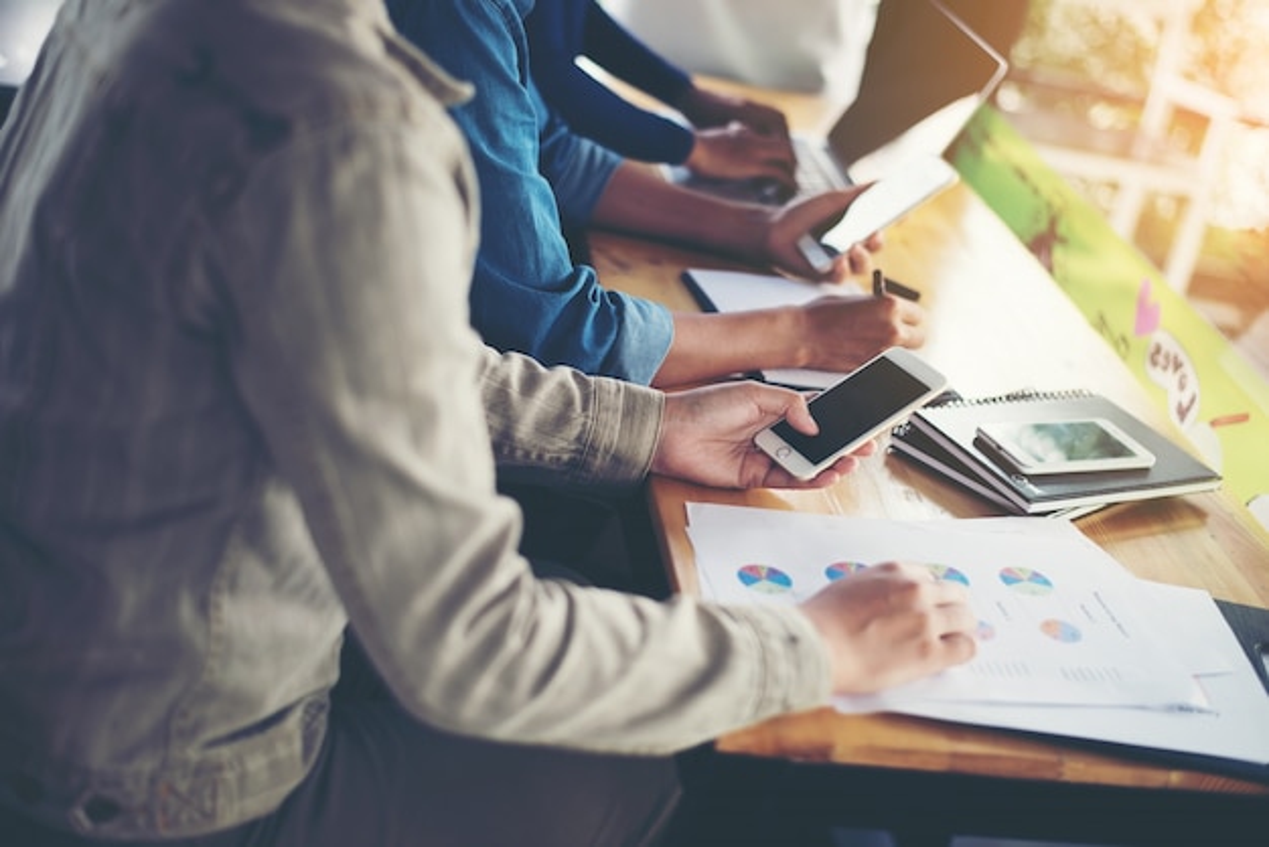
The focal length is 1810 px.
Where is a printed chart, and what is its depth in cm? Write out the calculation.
Pixel: (1004, 580)
Opposite edges: (692, 523), (1190, 673)
Apparent size = √((1190 - 692)² + (673 - 523)²) = 520 px
True size ≈ 28.8 cm
Depth = focal length × true size / apparent size = 1810 × 28.8 / 520 = 100.2 cm
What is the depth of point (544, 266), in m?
1.14
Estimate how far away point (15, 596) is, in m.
0.86
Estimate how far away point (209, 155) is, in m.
0.78
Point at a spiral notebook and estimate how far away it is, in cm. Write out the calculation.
Pixel: (1049, 491)
Opposite edges: (894, 434), (1219, 479)
Apparent size = √((1219 - 894)² + (479 - 434)²) = 328 px
True size ≈ 20.3 cm
Depth = focal length × true size / apparent size = 1810 × 20.3 / 328 = 112.0 cm
